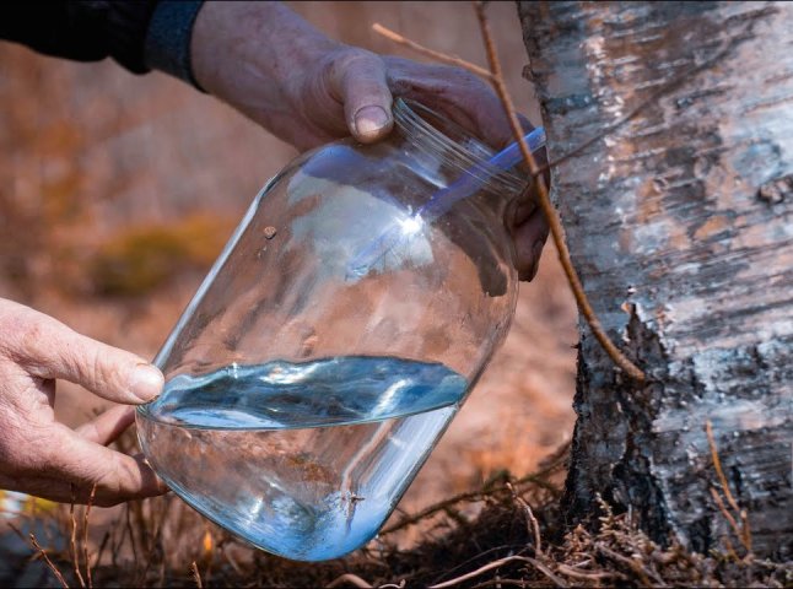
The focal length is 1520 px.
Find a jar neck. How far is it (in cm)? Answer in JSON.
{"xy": [457, 152], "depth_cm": 79.1}
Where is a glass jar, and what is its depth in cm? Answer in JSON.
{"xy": [336, 339], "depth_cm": 80.9}
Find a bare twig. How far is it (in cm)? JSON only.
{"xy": [535, 171], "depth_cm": 66.4}
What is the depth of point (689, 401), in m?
0.699
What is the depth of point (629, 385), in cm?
71.2
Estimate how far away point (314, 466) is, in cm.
81.4
